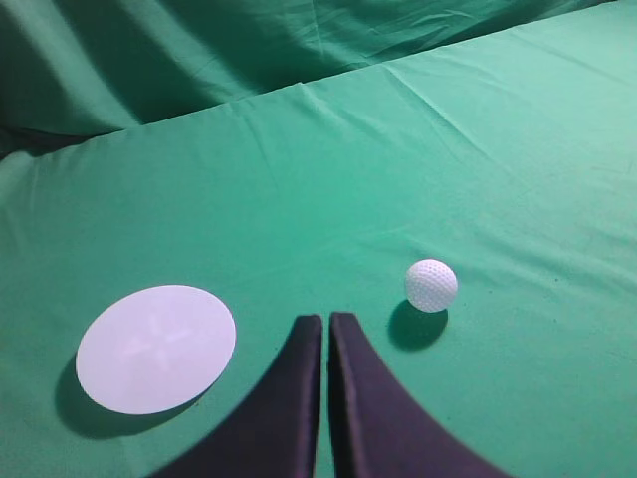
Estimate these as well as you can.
Along the camera's viewing axis, the spot at (84,271) is 481 millimeters out.
In camera coordinates, the spot at (631,104) has a depth of 585 millimeters.
Of the spot at (346,408) and the spot at (162,349), the one farther from the camera is the spot at (162,349).
The camera is separated from the spot at (401,458) by 64 millimeters.
The spot at (426,375) lies at roughly 345 millimeters from the camera.
